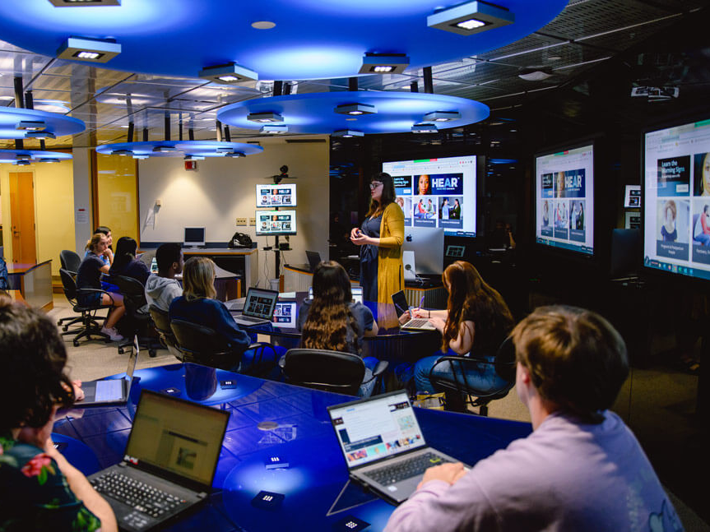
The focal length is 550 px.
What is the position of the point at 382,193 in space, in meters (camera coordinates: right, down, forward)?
(0.24, -0.65, 4.96)

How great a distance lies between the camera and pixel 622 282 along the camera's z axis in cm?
407

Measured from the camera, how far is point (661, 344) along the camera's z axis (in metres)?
3.37

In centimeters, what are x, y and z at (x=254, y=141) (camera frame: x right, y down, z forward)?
(-201, -251, 1103)

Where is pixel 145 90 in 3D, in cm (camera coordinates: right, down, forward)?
(-228, -191, 597)

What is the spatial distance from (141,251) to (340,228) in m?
4.43

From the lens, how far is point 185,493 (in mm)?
1527

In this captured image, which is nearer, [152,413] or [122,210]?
[152,413]

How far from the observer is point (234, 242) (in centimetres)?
1035

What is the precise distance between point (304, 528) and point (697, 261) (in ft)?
8.55

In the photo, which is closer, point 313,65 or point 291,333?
point 313,65

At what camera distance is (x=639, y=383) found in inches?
142

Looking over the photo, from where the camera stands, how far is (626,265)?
4.50 meters

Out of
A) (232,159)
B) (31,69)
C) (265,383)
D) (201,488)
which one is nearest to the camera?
(201,488)

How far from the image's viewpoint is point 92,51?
2295 mm

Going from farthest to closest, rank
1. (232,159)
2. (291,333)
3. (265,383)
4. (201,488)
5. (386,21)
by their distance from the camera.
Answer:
1. (232,159)
2. (291,333)
3. (265,383)
4. (386,21)
5. (201,488)

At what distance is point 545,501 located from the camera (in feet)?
3.35

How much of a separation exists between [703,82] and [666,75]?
438mm

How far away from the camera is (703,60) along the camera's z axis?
304 cm

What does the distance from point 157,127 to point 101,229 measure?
3036 mm

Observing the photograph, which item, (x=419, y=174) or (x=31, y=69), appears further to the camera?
(x=419, y=174)

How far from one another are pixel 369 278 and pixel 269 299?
4.86 ft

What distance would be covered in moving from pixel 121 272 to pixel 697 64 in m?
5.62
